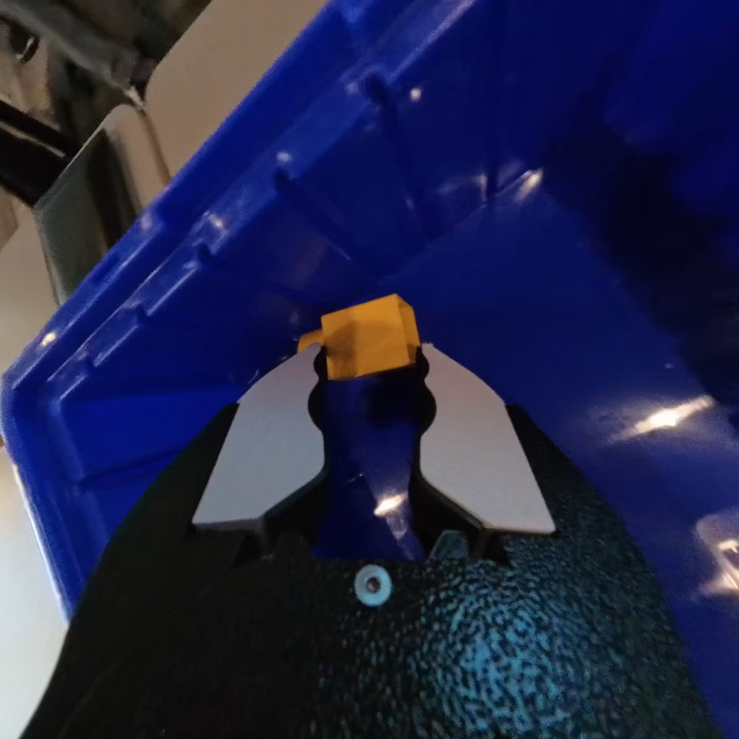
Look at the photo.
### Depth to the surface at <231, 201>, please. Use mm. Digits only.
88

### Depth to the surface at <510, 214>, please. Use mm. Digits only.
147

### Depth to the surface at <356, 16>, please. Use mm. Digits only.
68

### Depth to the surface at <219, 686>, please. Use mm. Digits only.
40

### Depth to the surface at <127, 36>, please. Use mm. Digits only.
1098

### Depth to the surface at <19, 651>, please. Use mm. Digits only.
320

